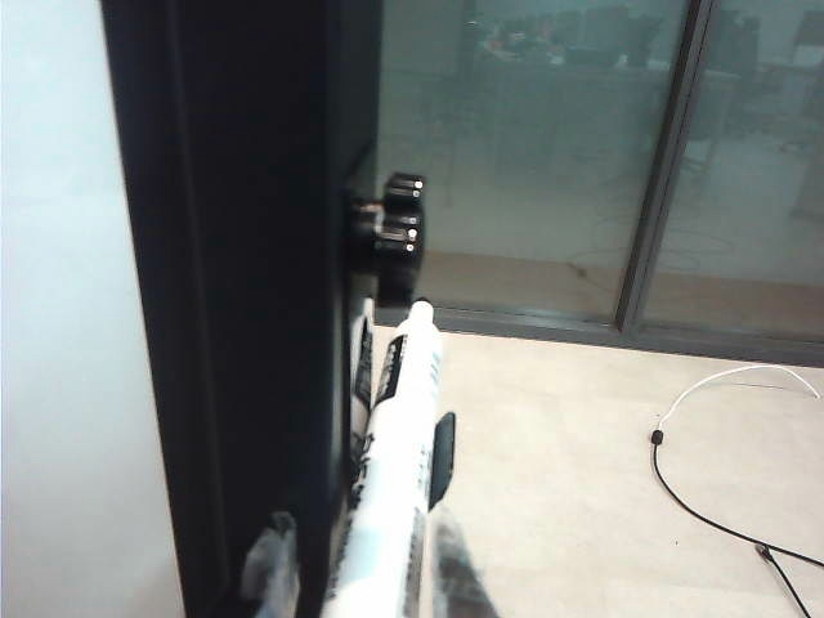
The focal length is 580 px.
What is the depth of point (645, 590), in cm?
111.2
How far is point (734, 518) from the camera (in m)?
1.31
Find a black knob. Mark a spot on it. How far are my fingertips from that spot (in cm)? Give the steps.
Where the fingertips would meet: at (364, 535), depth ≈ 9.6 cm
Black knob: at (388, 231), depth ≈ 8.9 cm
Forward = object depth − fingertip depth = 8.9 − 9.6 = -0.7 cm
Right of the fingertips ≈ 0.4 cm
Down from the fingertips ≈ -4.9 cm
Straight-line distance = √(forward² + right² + down²) = √((-0.7)² + 0.4² + (-4.9)²) = 5.0 cm
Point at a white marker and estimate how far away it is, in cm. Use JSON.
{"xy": [376, 572], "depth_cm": 9.1}
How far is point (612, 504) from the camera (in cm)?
131.5
